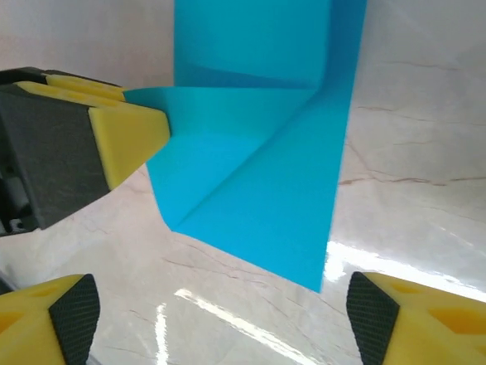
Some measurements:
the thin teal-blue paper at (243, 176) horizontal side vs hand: Right.
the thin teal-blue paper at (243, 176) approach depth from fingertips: 7.8 cm.
